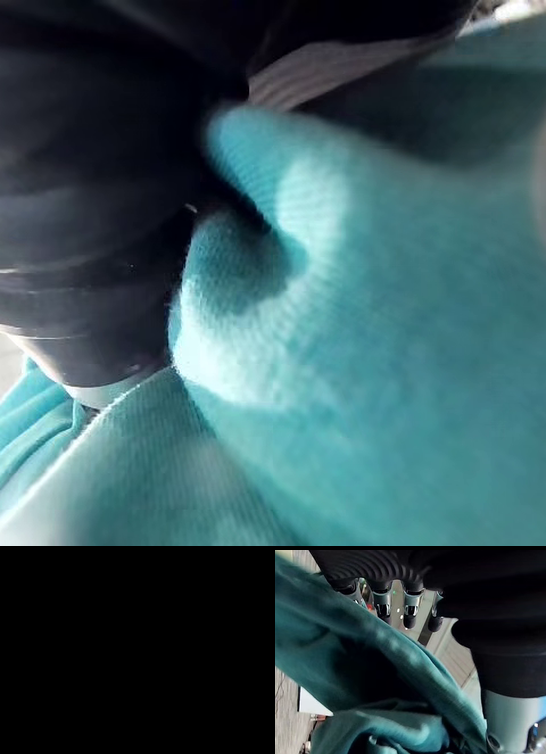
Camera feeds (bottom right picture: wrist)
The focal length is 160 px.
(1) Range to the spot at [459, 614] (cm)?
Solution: Close to 6.5 centimeters.
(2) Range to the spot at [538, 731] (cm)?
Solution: Close to 7.6 centimeters.
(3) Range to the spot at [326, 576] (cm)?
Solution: Close to 11.1 centimeters.
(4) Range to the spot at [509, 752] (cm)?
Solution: Close to 8.1 centimeters.
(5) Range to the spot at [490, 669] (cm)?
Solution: Close to 6.8 centimeters.
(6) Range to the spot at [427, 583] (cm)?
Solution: Close to 7.6 centimeters.
